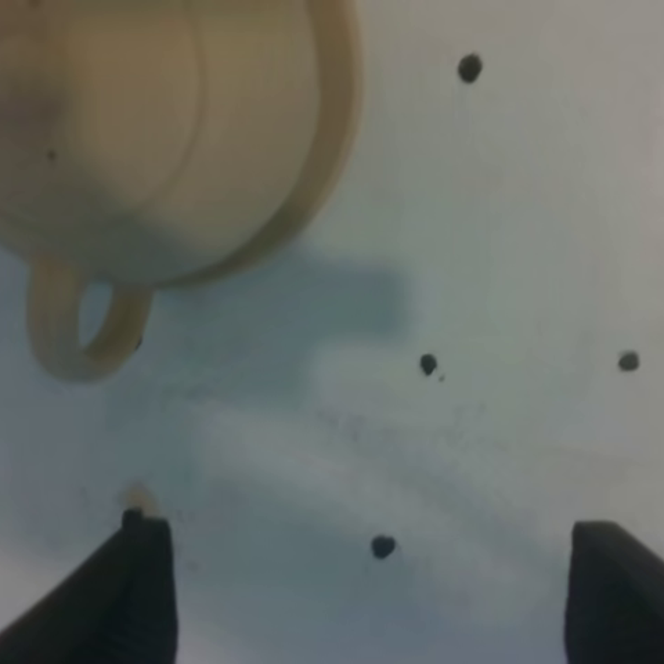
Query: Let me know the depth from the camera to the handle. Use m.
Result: 0.240 m
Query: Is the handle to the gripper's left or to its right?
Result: Left
